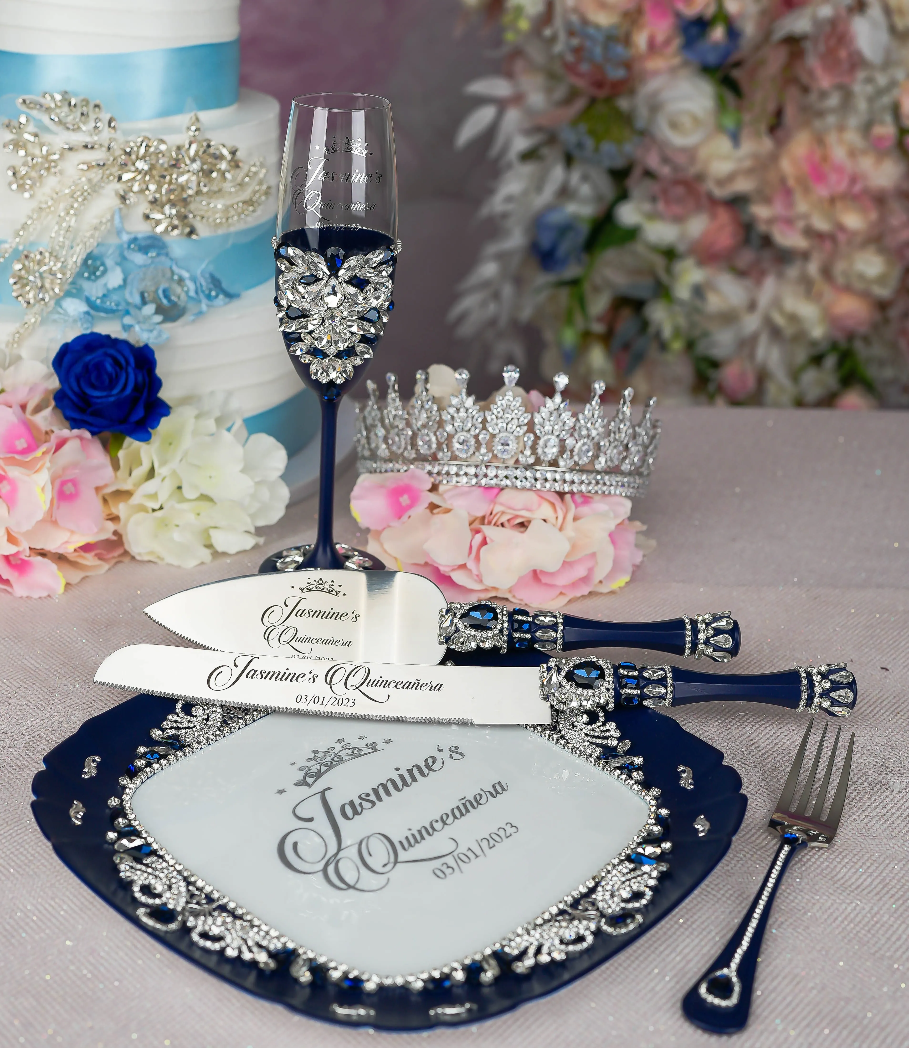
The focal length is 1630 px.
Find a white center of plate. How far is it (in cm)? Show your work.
Position in the image: (389, 831)
Edges: (141, 823), (628, 840)
Size in pixels = √((628 - 141)² + (840 - 823)²) = 487 px
True size ≈ 19.3 cm
Distance from the camera = focal length × true size / size in pixels = 1630 × 19.3 / 487 = 64.6 cm
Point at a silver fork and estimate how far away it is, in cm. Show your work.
Position in the image: (744, 944)
Edges: (707, 1029), (839, 730)
Size in pixels = √((839 - 707)² + (1029 - 730)²) = 327 px
True size ≈ 12.1 cm
Distance from the camera = focal length × true size / size in pixels = 1630 × 12.1 / 327 = 60.3 cm
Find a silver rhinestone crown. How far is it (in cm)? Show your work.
Position in the image: (507, 438)
Edges: (356, 428), (654, 451)
Size in pixels = √((654 - 356)² + (451 - 428)²) = 299 px
True size ≈ 15.8 cm
Distance from the camera = focal length × true size / size in pixels = 1630 × 15.8 / 299 = 86.1 cm
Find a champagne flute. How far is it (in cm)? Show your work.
Position in the image: (335, 273)
Edges: (322, 567), (343, 98)
Size in pixels = √((343 - 322)² + (567 - 98)²) = 469 px
True size ≈ 22.7 cm
Distance from the camera = focal length × true size / size in pixels = 1630 × 22.7 / 469 = 78.9 cm
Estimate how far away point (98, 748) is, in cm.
68.1
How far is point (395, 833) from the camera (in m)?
0.645
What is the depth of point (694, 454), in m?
1.101
